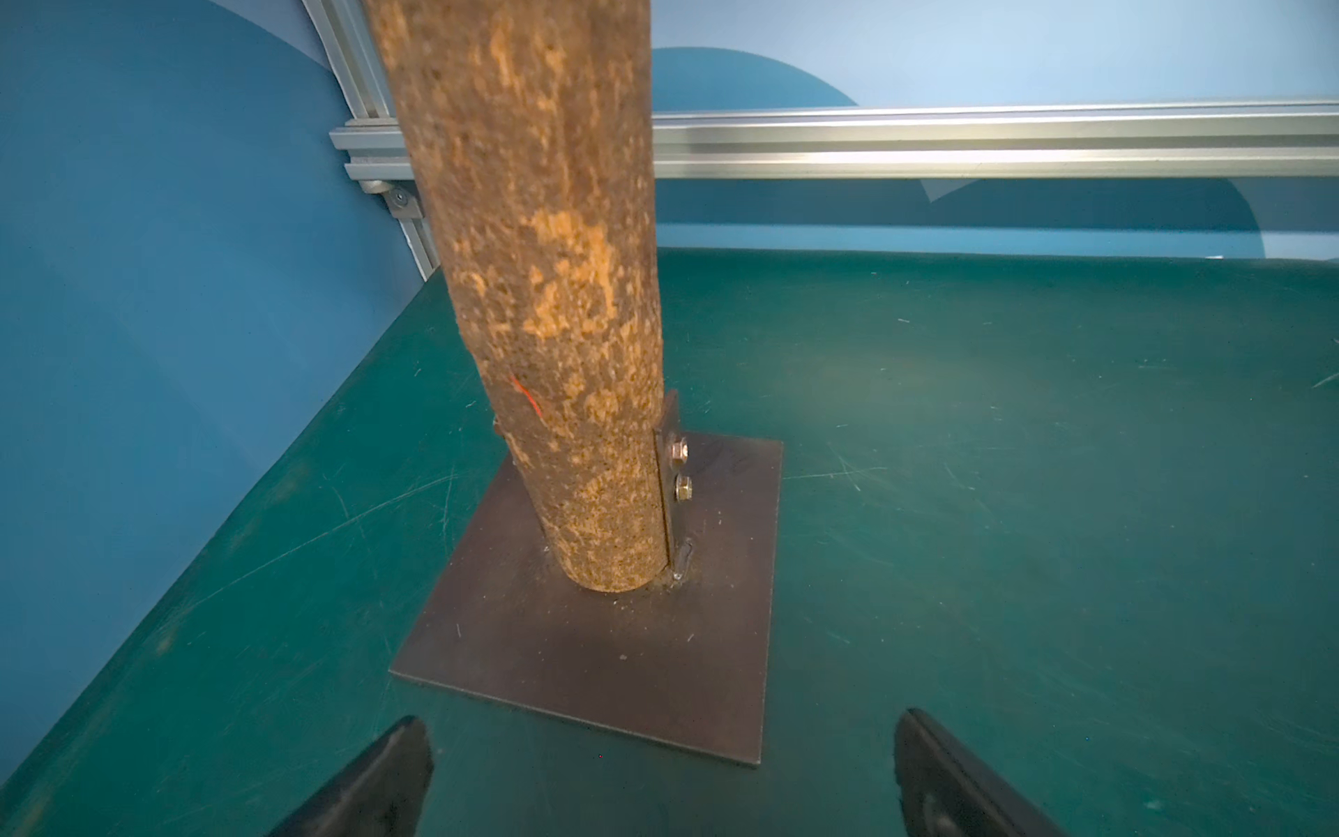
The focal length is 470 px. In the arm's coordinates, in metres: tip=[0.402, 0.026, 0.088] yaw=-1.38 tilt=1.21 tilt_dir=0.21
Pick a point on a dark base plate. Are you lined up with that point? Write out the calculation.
Dark base plate: at (648, 664)
Where the gripper would land if it went straight down: (675, 777)
Gap right in the image: about -0.009 m
Gap up in the image: about 0.032 m
Image right, in the arm's axes = (cos(yaw), sin(yaw)) = (cos(-1.38), sin(-1.38)) = (0.190, -0.982)
Image up, in the arm's axes = (-sin(yaw), cos(yaw)) = (0.982, 0.190)
Move = gap right * image right + gap up * image up = -0.009 * (0.190, -0.982) + 0.032 * (0.982, 0.190) = (0.030, 0.015) m
Goal = tip + move = (0.402, 0.026) + (0.030, 0.015) = (0.432, 0.041) m
Length of the move = sqrt(0.030^2 + 0.015^2) = 0.034 m
Lined up (within 0.02 m)? 0.034 >= 0.02, so no
